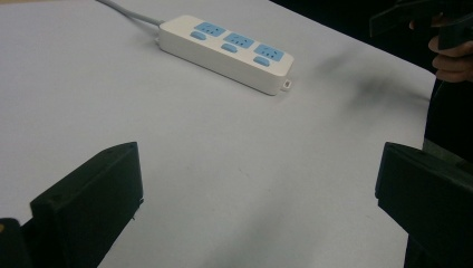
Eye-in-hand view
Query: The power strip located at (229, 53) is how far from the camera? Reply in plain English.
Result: Roughly 28.1 cm.
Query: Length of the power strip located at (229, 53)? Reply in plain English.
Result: Looks like 16.6 cm.
